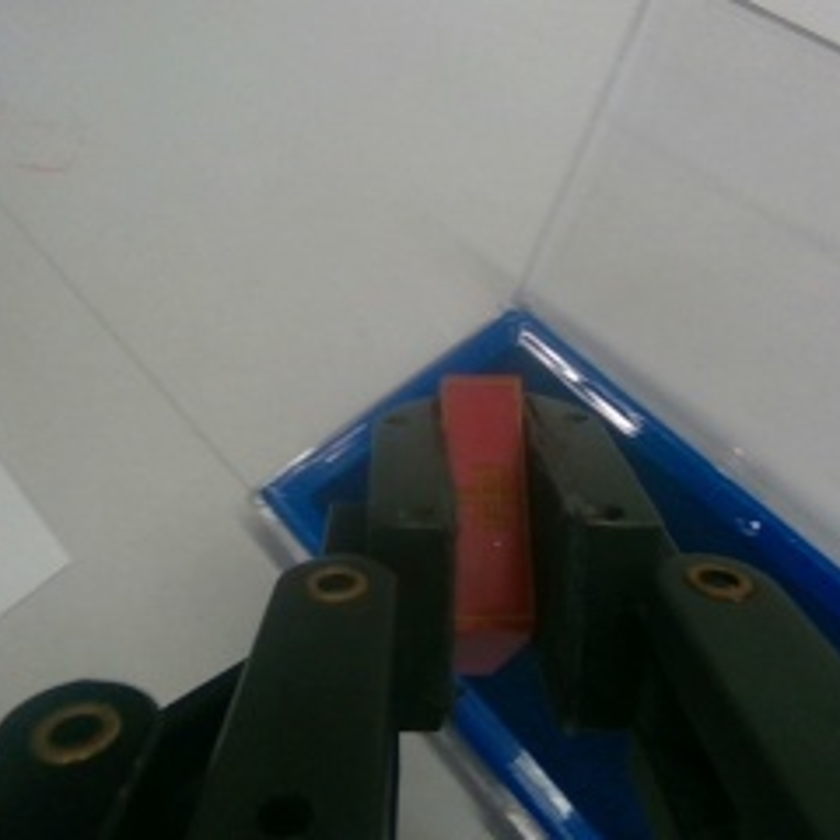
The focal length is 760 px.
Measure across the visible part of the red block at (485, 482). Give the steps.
Real size: about 4.2 cm
Edges: (480, 374), (496, 668)
Apparent size = sqrt((496 - 480)^2 + (668 - 374)^2) = 294 px
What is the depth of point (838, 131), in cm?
25.6
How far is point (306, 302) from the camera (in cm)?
22.5
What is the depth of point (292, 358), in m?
0.21
